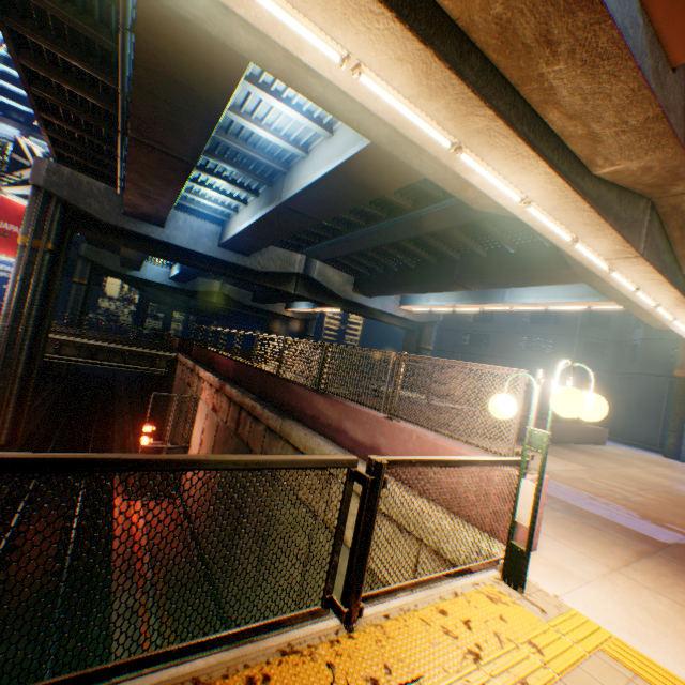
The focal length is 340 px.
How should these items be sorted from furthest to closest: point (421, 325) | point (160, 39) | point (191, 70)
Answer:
1. point (421, 325)
2. point (191, 70)
3. point (160, 39)

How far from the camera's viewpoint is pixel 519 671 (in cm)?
235

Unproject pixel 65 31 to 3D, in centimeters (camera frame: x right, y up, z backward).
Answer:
(-786, 883, -973)

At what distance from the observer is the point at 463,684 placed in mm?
2162

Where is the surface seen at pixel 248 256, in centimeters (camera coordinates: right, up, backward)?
(-660, 607, -2412)

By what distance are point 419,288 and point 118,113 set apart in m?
18.1

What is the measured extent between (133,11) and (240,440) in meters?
11.5

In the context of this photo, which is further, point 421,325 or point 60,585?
point 421,325

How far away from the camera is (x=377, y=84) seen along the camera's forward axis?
210 inches

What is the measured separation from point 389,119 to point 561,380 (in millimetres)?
35544

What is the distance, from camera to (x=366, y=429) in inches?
259

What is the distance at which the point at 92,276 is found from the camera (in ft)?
136

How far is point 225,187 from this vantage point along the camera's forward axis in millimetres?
17531

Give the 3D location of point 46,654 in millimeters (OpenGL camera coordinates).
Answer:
(-7804, -8227, -9031)

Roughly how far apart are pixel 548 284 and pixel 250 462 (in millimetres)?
19308

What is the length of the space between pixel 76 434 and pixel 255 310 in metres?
30.3

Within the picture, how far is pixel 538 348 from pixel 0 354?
43.5 m

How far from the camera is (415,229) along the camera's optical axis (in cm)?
1867

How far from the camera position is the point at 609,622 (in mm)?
3111

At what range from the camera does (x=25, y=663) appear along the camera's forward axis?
886 centimetres

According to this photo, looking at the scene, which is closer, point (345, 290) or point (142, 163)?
point (142, 163)

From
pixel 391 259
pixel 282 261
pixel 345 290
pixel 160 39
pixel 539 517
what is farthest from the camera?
pixel 345 290

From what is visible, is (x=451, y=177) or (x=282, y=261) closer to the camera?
(x=451, y=177)
